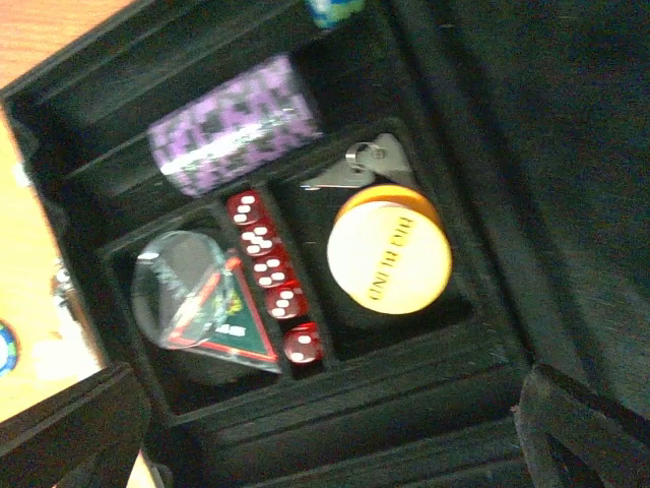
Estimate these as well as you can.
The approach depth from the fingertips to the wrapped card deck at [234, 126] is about 0.099 meters.
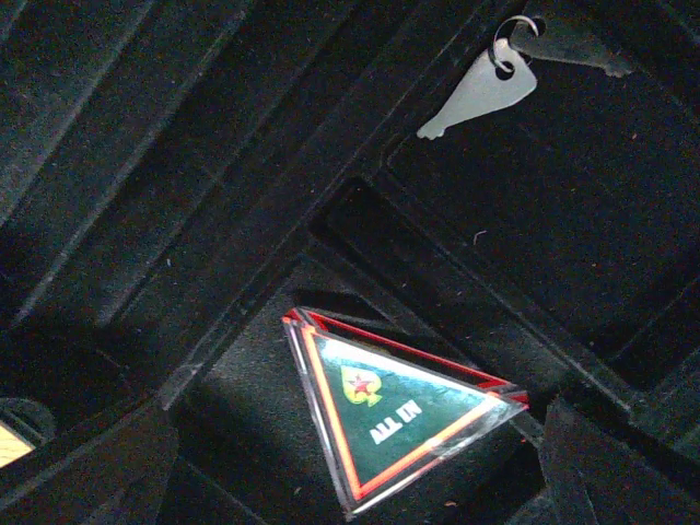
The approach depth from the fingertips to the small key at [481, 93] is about 0.059 meters.
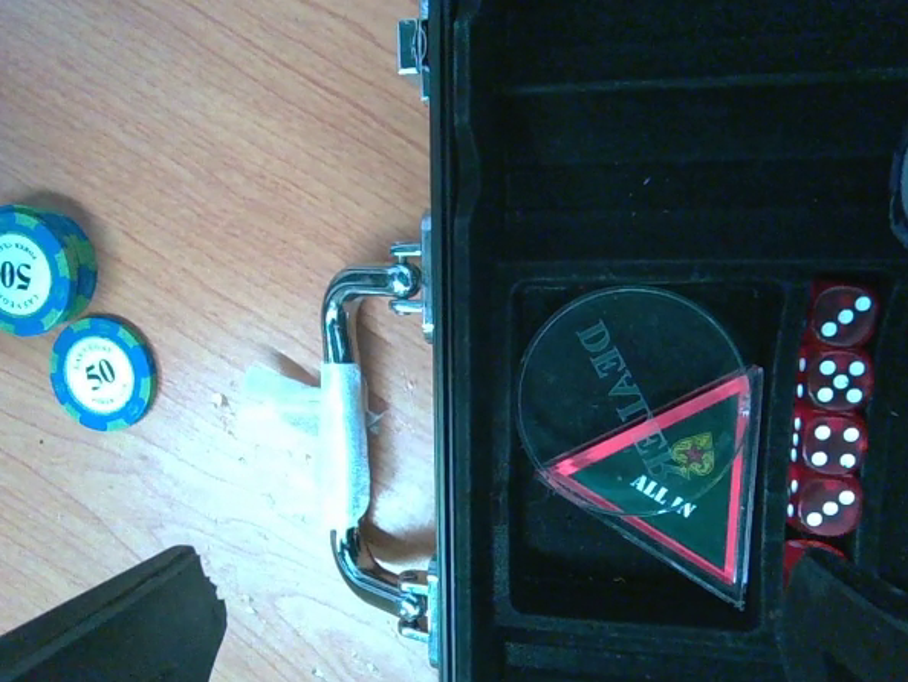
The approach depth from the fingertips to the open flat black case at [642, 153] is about 0.100 meters.
